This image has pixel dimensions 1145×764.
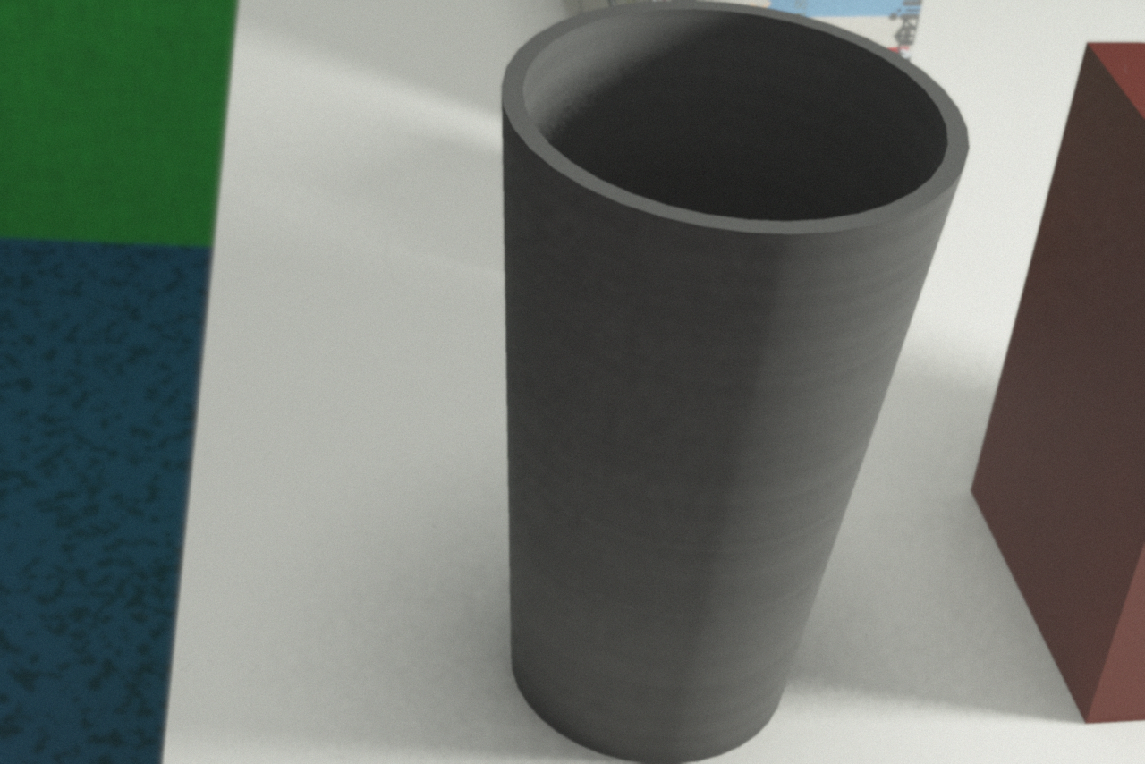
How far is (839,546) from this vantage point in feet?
1.310

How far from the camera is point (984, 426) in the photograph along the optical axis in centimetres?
43.3

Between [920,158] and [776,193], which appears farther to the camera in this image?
[776,193]

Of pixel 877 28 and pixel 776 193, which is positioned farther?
pixel 877 28

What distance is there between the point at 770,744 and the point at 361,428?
0.104 m

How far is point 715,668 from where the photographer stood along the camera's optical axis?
33.7 centimetres

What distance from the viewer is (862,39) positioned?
328 millimetres

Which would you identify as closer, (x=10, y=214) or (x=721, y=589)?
(x=721, y=589)

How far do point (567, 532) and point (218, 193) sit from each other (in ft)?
2.888

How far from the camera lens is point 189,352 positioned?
1117 mm

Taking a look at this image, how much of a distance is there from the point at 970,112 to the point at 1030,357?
0.164 metres

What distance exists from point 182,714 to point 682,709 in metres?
0.079

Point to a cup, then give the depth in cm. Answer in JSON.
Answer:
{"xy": [698, 348], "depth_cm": 29.4}

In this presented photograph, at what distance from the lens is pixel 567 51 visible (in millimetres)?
322

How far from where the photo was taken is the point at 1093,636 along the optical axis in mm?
364

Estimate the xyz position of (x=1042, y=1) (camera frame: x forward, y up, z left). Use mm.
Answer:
(593, 102, -126)

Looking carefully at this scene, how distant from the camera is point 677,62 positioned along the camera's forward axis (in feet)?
1.098

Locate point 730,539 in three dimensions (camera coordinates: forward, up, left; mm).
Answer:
(318, -23, -23)
